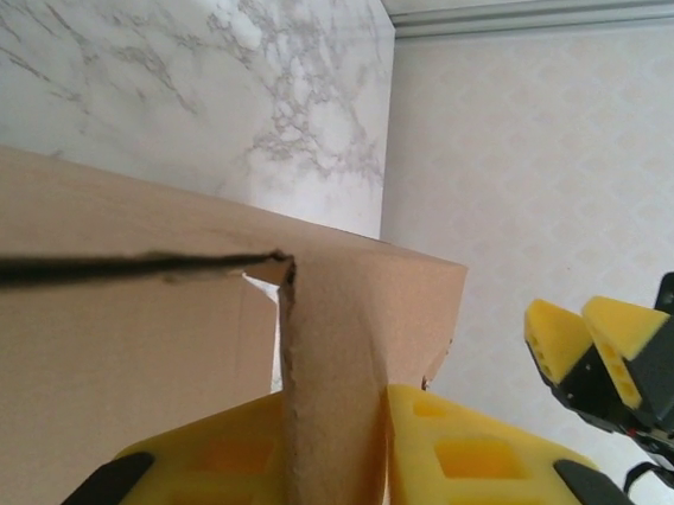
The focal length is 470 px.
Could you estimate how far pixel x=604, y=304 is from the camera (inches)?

10.4

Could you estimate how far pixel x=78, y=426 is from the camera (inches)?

8.5

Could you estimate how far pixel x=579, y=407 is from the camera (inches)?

12.9

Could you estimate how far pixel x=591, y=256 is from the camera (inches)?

25.8

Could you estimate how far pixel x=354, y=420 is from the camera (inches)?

3.2

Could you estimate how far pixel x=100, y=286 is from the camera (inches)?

8.8

